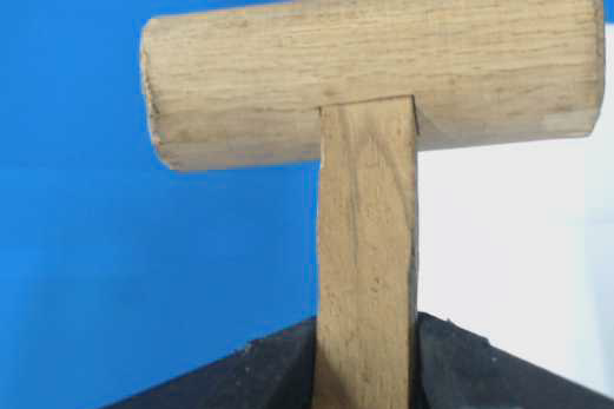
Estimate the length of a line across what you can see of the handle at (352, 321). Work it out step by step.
Actual size ≈ 1.7 cm
Opposite edges: (317, 321), (412, 321)
Size in pixels = 412 − 317 = 95 px
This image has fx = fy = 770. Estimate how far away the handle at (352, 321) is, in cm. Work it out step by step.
Distance from the camera = focal length × actual size / size in pixels = 770 × 1.7 / 95 = 13.8 cm
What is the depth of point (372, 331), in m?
0.134
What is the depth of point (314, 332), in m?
0.135
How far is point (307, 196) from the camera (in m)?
0.373
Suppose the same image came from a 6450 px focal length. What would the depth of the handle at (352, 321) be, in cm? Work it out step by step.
Distance from the camera = focal length × actual size / size in pixels = 6450 × 1.7 / 95 = 115.4 cm
